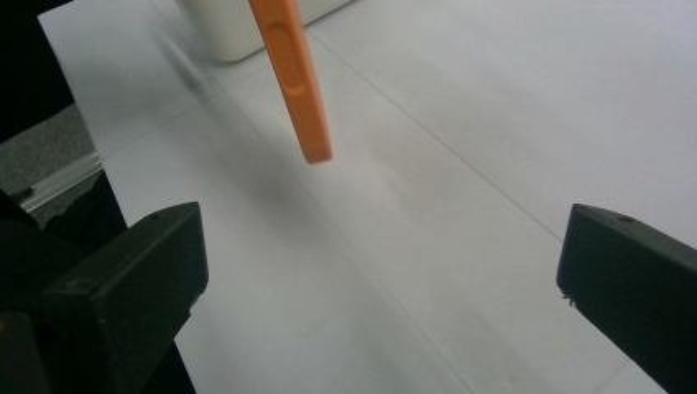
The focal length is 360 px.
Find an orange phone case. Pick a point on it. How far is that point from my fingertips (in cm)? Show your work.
Where the fingertips would meet: at (376, 217), depth ≈ 11.2 cm
Orange phone case: at (301, 86), depth ≈ 13.2 cm
Forward = object depth − fingertip depth = 13.2 − 11.2 = 2.0 cm
Right of the fingertips ≈ -2.6 cm
Down from the fingertips ≈ -4.7 cm
Total distance = √(forward² + right² + down²) = √(2.0² + (-2.6)² + (-4.7)²) = 5.7 cm
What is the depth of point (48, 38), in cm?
36.3
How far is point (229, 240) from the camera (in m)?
0.22
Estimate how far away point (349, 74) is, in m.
0.28
